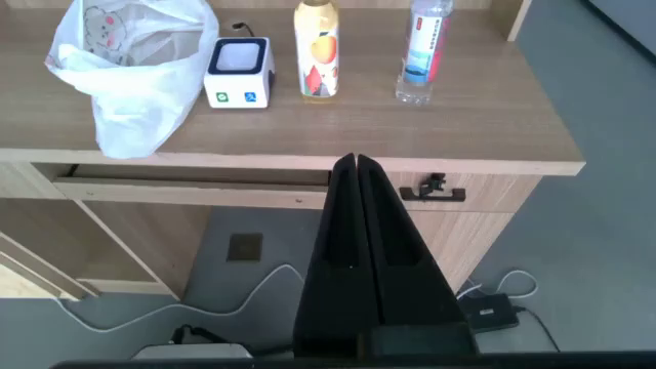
- Nearer to camera: point column 31, row 340, or point column 364, row 148?
= point column 364, row 148
- Which is closer: point column 15, row 333, point column 2, row 224?
= point column 2, row 224
- What's the range from the camera to point column 89, row 246 (millimetres)? Number only.
= 945
- Point column 49, row 333 — depth (millimetres)? Number only.
= 912
